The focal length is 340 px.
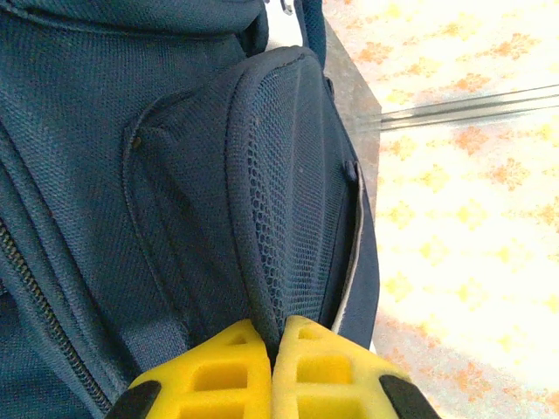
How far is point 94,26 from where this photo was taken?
110mm

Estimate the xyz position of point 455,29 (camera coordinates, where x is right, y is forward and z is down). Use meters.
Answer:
(0.254, 0.480, -0.256)

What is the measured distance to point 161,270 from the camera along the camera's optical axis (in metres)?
0.116

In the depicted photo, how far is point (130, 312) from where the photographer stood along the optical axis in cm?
11.0

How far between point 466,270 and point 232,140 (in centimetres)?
64.3

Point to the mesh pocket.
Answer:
[288,193]

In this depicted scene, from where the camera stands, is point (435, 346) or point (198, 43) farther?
point (435, 346)

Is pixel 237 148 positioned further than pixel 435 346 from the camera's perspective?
No

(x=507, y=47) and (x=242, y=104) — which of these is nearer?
(x=242, y=104)

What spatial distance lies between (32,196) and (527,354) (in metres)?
0.679

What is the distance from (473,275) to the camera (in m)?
0.600

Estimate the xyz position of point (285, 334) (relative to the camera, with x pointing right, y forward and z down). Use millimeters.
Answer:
(2, 80, 29)

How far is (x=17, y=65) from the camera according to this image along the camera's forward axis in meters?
0.092

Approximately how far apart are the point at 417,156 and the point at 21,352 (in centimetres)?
72.2

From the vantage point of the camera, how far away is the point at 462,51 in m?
0.523

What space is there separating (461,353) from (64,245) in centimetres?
65.9

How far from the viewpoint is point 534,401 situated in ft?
1.696

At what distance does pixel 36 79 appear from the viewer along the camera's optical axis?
0.095 meters
